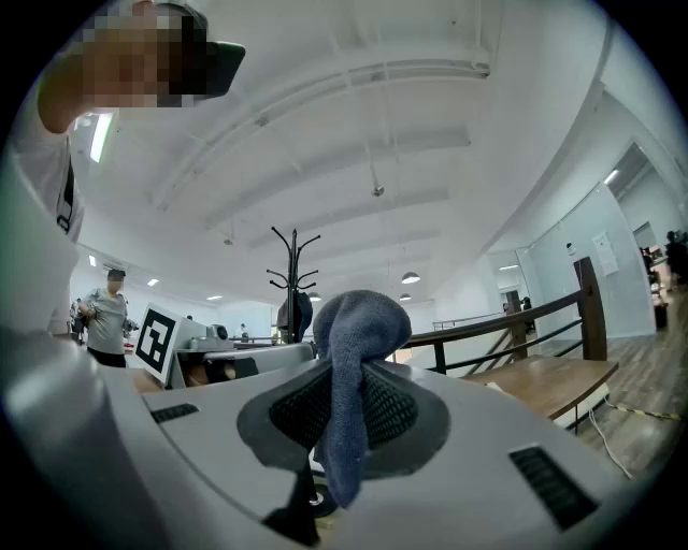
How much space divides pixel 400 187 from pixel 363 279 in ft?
13.28

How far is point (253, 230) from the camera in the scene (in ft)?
13.85

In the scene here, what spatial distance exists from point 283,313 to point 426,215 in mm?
4813

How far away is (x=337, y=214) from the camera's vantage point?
421.4 cm

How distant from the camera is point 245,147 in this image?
2.26 metres

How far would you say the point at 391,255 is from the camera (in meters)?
6.03

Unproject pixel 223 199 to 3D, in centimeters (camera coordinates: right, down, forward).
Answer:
(-290.1, -185.6, 311.0)

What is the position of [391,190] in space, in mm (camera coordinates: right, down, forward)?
(1151, -2153, 3677)

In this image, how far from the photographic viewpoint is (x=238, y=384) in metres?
0.06

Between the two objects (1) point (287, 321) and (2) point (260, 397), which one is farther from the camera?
(1) point (287, 321)

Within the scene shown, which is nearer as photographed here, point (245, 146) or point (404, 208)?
point (245, 146)

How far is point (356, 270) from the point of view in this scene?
21.801 ft

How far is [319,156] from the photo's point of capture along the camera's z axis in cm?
277.7

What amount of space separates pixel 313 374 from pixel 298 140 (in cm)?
358.9

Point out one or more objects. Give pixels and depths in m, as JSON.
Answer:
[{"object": "cloth", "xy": [359, 317], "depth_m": 0.102}]

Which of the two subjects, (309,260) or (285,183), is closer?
(285,183)

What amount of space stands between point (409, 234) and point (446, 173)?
2.25 metres

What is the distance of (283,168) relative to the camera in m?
2.86
